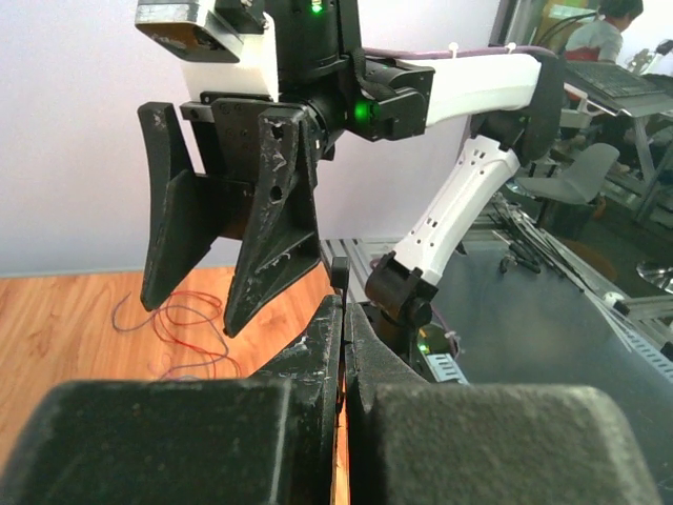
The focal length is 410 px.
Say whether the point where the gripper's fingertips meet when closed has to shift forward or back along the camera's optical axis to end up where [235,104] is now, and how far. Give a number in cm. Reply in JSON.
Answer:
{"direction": "forward", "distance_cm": 7.9}

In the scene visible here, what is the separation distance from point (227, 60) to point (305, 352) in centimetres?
18.9

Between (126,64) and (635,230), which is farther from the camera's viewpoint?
(635,230)

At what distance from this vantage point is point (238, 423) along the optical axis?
32 mm

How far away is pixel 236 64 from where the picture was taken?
0.737ft

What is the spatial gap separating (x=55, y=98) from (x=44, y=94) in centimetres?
1.3

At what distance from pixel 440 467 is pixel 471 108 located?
0.443 metres

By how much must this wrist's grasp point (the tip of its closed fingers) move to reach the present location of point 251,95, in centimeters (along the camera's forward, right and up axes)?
(8.6, -5.2, 11.1)

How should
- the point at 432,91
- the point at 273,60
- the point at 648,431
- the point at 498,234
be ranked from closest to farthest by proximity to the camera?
the point at 273,60 < the point at 432,91 < the point at 648,431 < the point at 498,234

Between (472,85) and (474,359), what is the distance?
407 mm

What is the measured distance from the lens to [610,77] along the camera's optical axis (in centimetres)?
69.4

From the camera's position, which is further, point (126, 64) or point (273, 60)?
point (126, 64)

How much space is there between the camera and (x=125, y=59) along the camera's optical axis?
59.2 cm

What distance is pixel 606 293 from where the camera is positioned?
0.811 m

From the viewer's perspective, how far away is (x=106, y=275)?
0.685 m

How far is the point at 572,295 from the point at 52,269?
3.238 ft

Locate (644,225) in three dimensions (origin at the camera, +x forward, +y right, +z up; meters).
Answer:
(2.735, 2.029, 0.206)

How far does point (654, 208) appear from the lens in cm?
269.1

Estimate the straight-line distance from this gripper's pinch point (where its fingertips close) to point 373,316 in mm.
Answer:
425

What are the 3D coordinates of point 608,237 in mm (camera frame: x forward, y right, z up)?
(2611, 1704, 122)

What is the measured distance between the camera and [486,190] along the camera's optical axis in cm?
51.5

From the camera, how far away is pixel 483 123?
49.7 cm

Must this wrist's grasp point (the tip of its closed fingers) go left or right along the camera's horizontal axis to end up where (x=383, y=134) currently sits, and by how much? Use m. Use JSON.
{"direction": "right", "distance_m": 0.034}

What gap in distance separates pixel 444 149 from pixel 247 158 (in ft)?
2.120

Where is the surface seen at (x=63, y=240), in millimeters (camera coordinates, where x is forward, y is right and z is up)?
(711, -489, 28)

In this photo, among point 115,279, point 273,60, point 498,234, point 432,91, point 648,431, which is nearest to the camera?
point 273,60

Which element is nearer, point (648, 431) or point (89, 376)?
point (89, 376)
